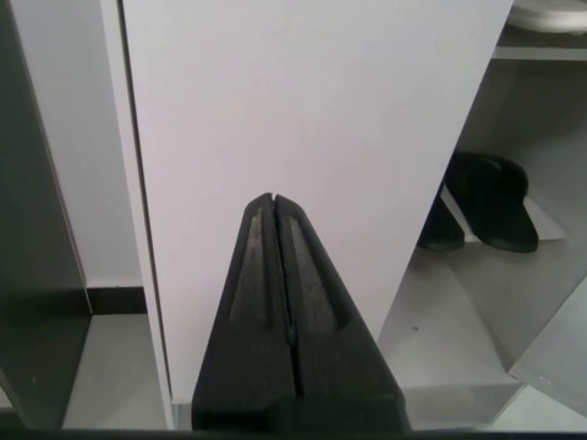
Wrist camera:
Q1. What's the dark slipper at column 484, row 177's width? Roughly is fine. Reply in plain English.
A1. My estimate is 89 mm.

